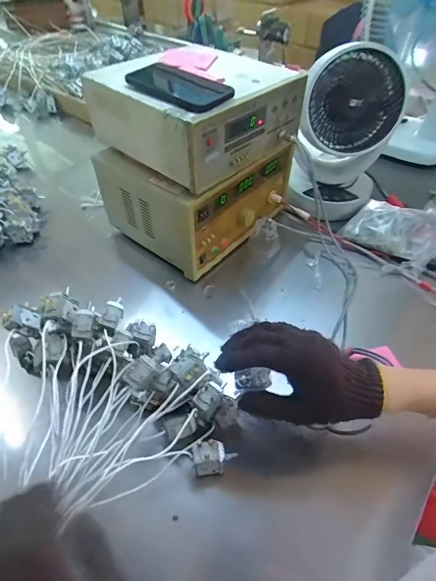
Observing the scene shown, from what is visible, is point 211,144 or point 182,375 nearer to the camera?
point 182,375

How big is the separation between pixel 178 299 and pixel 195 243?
0.366 ft

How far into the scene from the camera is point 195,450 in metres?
0.412

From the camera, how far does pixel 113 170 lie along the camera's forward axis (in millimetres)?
614

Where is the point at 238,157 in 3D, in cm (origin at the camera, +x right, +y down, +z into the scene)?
(3.3, -21.3, 55.9)

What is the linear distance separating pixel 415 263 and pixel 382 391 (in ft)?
1.299

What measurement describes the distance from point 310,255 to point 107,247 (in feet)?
1.391

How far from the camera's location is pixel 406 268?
673mm

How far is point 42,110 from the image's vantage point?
3.728 ft

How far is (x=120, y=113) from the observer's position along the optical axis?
21.74 inches

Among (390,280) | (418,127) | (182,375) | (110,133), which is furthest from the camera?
(418,127)

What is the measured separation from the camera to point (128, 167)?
60.4 centimetres

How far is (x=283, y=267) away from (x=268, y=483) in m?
0.379

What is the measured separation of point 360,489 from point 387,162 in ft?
2.655

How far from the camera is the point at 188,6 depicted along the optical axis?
124.5 cm

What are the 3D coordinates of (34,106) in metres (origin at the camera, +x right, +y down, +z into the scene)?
(-0.565, -0.568, 1.074)

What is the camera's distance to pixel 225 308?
0.627 m

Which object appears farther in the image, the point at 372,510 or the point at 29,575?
the point at 372,510

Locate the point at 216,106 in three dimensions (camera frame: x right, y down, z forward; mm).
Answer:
(-2, -251, 476)

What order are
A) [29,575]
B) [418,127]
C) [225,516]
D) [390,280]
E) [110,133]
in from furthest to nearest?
[418,127]
[390,280]
[110,133]
[225,516]
[29,575]

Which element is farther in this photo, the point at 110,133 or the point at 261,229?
the point at 261,229

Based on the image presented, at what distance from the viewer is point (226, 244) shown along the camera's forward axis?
2.262 ft

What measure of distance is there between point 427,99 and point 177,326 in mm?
1311
